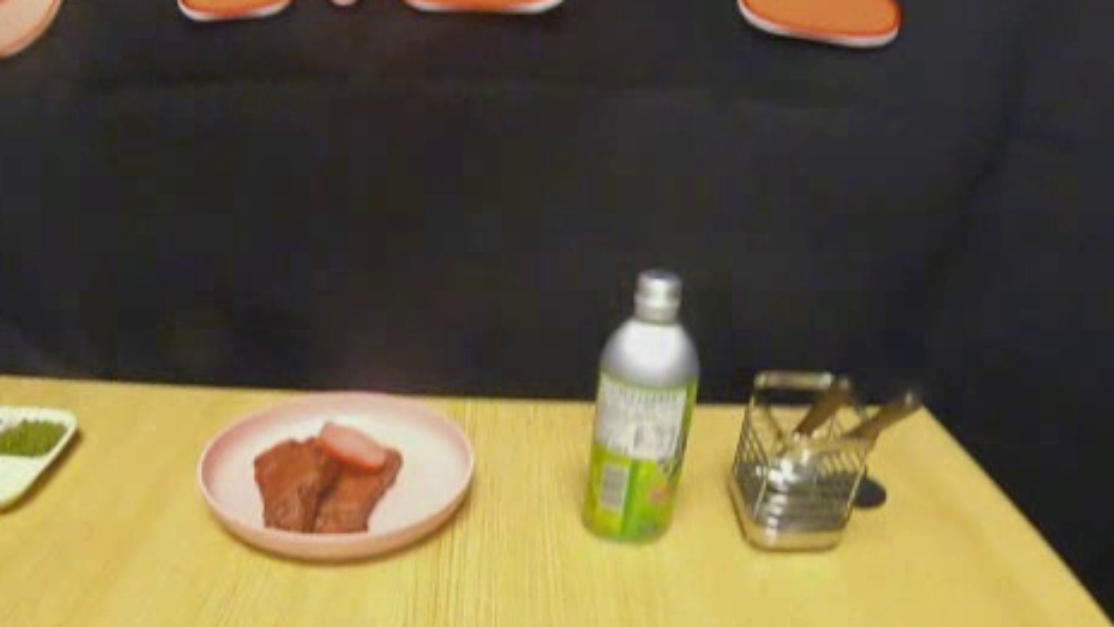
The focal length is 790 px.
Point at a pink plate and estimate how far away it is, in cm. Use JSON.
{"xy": [440, 488], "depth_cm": 56.7}
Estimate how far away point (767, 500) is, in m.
0.481
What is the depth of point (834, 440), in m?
0.452
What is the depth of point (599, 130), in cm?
67.3
